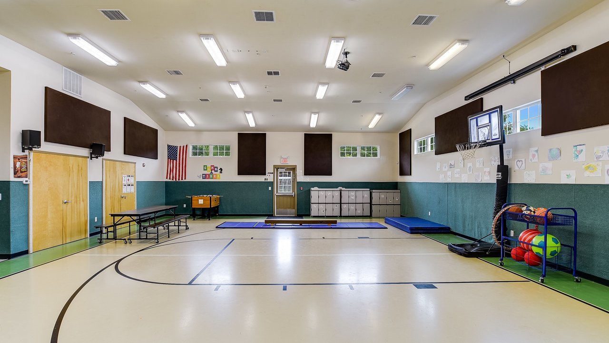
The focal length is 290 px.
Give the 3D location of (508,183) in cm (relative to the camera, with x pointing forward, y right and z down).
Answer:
(605, 429, 26)

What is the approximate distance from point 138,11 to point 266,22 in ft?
6.72

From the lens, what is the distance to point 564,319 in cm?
321

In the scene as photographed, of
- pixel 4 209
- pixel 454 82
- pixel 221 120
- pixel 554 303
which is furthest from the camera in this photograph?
pixel 221 120

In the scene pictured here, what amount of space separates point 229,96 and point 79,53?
3945mm

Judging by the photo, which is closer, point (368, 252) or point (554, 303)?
point (554, 303)

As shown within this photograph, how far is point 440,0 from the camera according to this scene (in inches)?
171

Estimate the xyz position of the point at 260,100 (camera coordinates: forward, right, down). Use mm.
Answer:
(9703, -1485, -2393)

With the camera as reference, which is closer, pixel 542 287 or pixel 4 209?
pixel 542 287

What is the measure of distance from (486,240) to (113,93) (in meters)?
11.1

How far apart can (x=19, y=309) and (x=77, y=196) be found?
15.4 ft

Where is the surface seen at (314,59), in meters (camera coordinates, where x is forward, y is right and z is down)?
(6.42, 0.23, -2.51)

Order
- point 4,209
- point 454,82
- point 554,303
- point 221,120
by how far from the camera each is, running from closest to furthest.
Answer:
1. point 554,303
2. point 4,209
3. point 454,82
4. point 221,120

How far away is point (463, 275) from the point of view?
4730mm

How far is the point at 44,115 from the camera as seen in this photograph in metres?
6.34

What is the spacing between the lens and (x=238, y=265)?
5.26m

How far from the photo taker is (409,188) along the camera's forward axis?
452 inches

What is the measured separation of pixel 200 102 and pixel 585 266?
10.4 metres

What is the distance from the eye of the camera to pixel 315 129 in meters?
12.5

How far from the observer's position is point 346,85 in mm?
8203

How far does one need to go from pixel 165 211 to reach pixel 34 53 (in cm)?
810

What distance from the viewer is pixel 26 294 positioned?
391cm

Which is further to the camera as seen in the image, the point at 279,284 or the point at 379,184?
the point at 379,184
